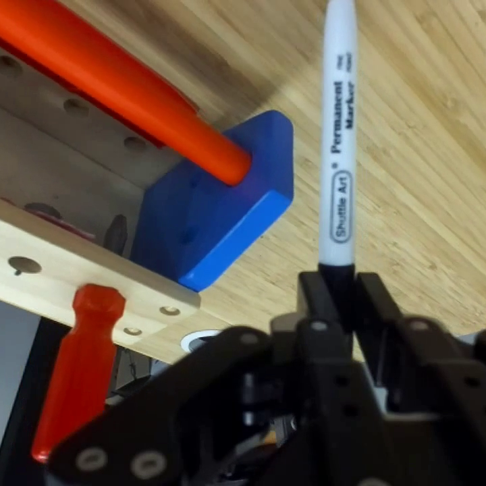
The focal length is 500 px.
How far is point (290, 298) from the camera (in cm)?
49.5
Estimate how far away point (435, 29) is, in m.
0.253
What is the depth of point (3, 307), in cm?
70.2
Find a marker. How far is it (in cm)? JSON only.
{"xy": [338, 148], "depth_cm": 16.4}
